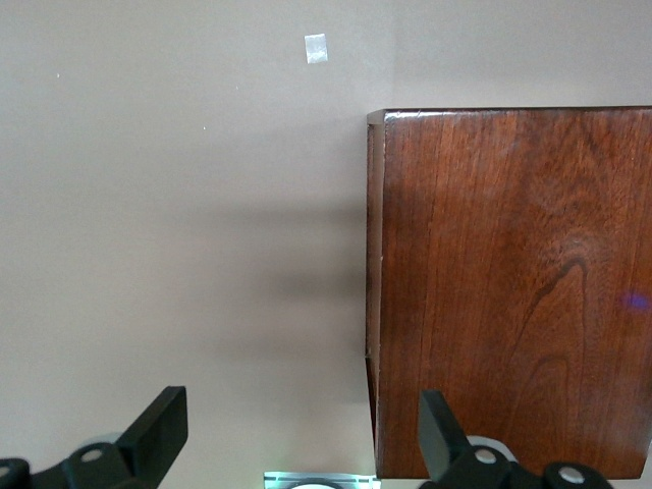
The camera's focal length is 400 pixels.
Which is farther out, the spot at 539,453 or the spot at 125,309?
The spot at 125,309, I'd say.

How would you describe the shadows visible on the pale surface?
Soft and diffuse.

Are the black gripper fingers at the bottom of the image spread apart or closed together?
The gripper fingers are spread apart.

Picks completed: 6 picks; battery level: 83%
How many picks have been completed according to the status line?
According to the status line, 6 picks have been completed.

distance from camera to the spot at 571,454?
0.369 m, roughly.

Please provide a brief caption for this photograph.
Robot gripper near a brown wooden object

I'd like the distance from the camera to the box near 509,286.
0.319 m, roughly.

